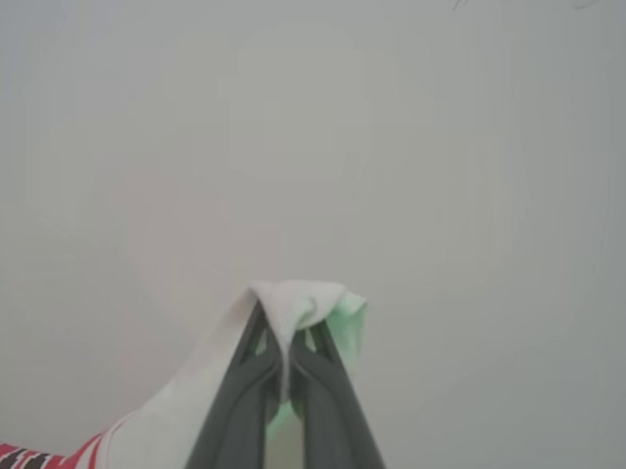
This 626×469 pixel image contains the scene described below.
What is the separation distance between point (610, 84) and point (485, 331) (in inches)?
10.31

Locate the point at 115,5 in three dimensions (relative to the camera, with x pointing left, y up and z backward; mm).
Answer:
(222, 259, -425)

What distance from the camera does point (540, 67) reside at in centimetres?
39.2

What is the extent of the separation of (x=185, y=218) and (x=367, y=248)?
0.199 metres

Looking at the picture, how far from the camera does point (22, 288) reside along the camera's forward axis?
0.439 metres

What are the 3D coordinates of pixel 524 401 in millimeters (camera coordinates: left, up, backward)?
(-205, -163, -403)

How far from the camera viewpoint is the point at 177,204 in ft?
1.406

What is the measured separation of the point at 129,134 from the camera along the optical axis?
43.0 cm

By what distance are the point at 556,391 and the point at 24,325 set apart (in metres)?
0.578

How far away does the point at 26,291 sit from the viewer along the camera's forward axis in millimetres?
438

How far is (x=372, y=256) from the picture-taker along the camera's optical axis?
41.7 centimetres

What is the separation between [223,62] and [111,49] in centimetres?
13.3

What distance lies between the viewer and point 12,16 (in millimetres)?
429

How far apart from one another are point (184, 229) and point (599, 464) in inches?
18.84

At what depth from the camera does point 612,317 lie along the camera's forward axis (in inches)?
15.62

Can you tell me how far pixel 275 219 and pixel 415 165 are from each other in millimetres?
153

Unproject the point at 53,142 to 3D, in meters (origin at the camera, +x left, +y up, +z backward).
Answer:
(0.301, 0.107, -0.435)

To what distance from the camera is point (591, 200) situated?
0.395 m
